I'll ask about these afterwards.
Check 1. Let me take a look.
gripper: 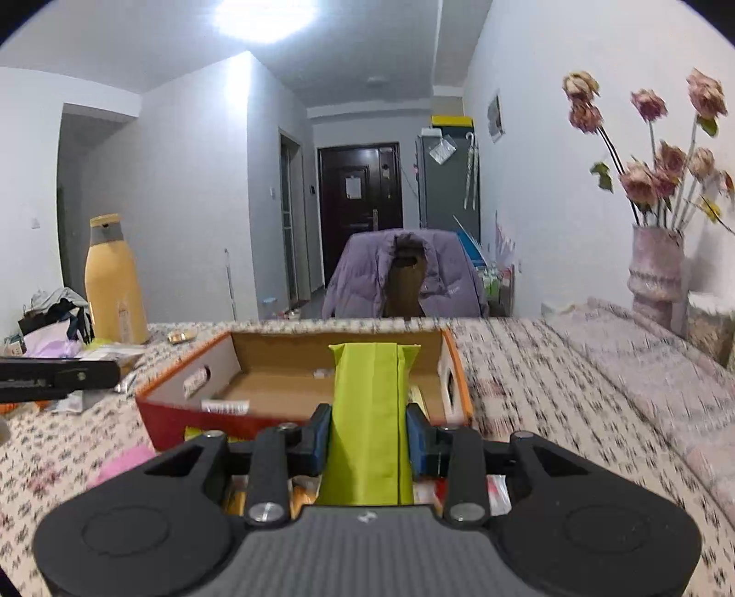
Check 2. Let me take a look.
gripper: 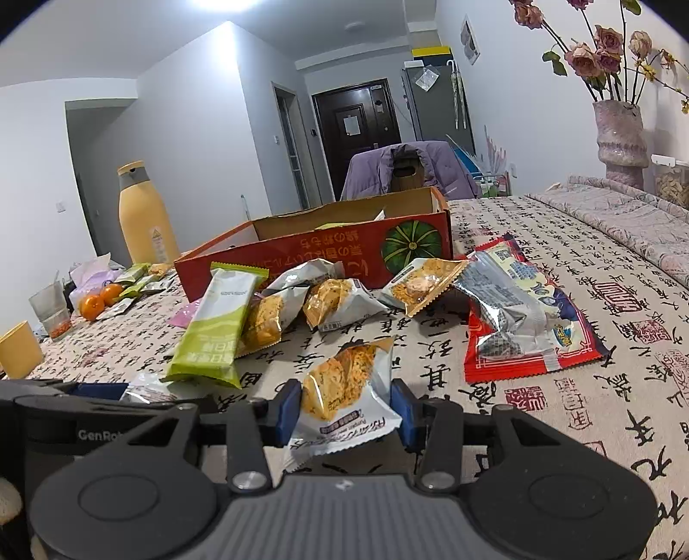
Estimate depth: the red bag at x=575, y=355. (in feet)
0.5 feet
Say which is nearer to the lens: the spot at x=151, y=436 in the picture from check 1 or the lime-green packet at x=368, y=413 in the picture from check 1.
the lime-green packet at x=368, y=413 in the picture from check 1
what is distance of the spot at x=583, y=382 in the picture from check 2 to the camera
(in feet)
0.5 feet
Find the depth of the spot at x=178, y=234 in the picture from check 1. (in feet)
9.0 feet
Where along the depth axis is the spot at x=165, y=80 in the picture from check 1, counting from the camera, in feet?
7.4 feet
